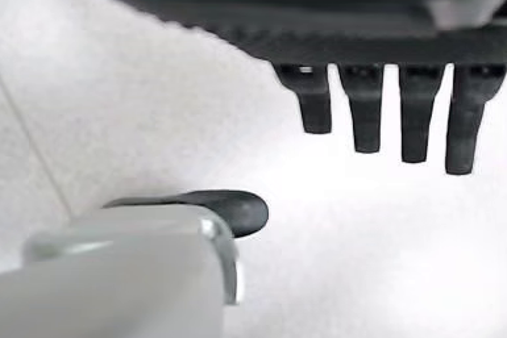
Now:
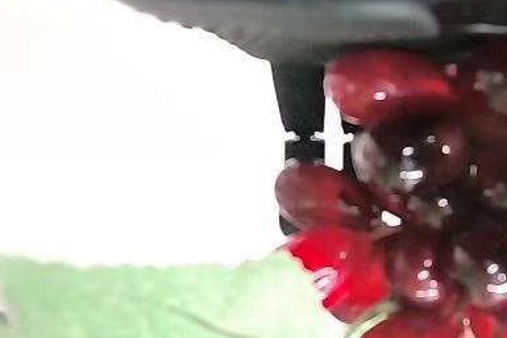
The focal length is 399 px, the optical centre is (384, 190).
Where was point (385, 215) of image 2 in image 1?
out of view
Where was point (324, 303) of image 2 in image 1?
out of view
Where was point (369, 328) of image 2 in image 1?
out of view
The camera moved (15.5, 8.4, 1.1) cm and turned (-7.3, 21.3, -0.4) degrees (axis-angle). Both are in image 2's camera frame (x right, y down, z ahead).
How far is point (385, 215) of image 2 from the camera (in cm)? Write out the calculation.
In image 1: out of view, so can't triangulate
Estimated depth: about 8.6 cm
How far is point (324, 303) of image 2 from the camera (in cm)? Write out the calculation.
In image 1: out of view, so can't triangulate
Estimated depth: about 7.6 cm
